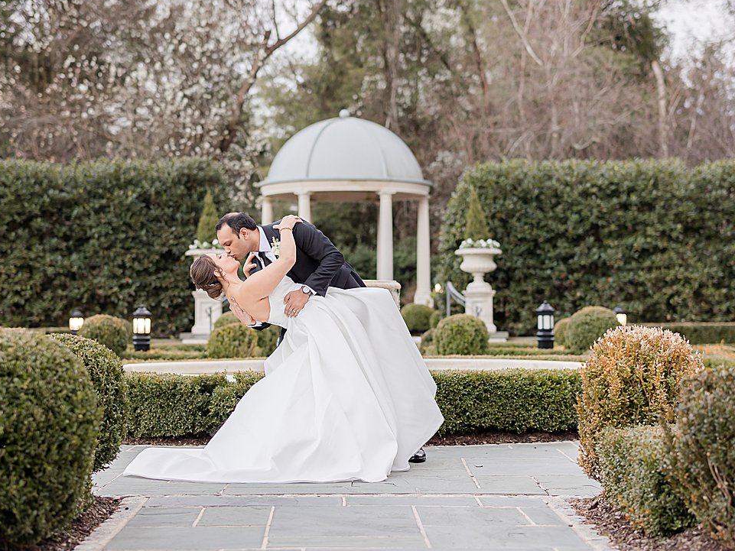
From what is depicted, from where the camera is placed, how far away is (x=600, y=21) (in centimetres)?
2586

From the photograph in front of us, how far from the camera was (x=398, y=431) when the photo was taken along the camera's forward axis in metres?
6.57

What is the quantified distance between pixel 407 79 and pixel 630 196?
11.5m

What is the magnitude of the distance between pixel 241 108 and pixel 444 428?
18527 mm

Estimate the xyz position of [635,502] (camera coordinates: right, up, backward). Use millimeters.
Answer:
(1308, -1112, -4773)

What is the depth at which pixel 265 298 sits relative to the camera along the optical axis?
21.5ft

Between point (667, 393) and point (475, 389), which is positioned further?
point (475, 389)

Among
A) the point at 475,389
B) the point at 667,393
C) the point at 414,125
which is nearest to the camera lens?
the point at 667,393

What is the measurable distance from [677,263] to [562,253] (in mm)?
1983

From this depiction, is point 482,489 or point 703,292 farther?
point 703,292

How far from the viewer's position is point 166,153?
23.7 m

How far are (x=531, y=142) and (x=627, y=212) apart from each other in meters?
7.07

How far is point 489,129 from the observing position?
2412 centimetres

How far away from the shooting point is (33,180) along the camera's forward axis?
54.5ft

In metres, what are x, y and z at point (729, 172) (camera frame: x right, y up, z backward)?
(6.30, 1.80, -17.12)

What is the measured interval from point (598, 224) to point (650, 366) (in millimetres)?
12048

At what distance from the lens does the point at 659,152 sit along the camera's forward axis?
25.0 meters

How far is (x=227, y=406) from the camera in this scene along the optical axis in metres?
7.63

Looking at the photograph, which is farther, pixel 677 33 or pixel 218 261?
pixel 677 33

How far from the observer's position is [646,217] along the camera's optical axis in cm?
1713

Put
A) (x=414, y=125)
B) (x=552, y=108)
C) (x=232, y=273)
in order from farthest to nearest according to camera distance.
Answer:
(x=414, y=125)
(x=552, y=108)
(x=232, y=273)

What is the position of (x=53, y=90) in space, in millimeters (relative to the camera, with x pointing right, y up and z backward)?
(-7814, 4613, -23696)

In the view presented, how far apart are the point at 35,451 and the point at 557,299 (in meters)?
14.2
